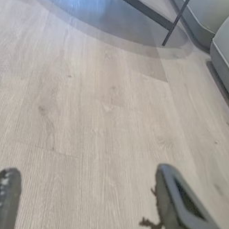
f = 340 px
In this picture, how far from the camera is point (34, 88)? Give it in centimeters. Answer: 101.3
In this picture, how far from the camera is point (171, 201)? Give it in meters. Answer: 0.093
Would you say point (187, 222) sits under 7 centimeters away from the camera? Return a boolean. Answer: false
